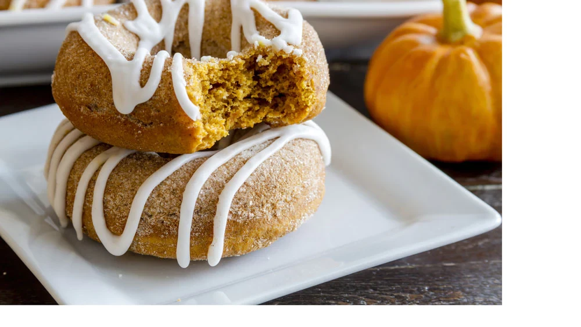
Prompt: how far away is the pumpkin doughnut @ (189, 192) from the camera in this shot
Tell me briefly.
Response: 27.7 centimeters or so.

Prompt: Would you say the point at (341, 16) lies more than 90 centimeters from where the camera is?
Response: No

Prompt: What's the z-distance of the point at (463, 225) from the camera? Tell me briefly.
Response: Approximately 30.0 centimeters.

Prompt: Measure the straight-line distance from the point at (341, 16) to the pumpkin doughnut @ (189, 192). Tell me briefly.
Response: 15.3 centimeters

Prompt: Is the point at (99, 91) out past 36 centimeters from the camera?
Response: No

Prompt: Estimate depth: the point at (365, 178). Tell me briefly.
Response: The point at (365, 178) sits about 33.7 centimeters away.

